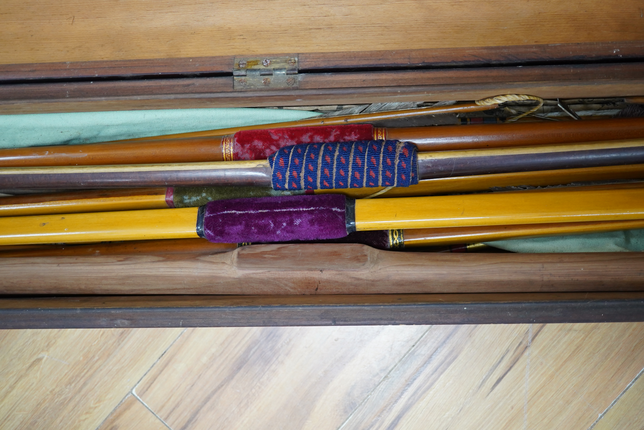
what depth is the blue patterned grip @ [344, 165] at 375 millimetres
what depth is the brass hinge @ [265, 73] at 393 millimetres
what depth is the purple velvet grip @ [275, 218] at 389 millimetres
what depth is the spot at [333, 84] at 394 millimetres
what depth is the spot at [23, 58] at 407 millimetres
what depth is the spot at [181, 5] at 406 millimetres
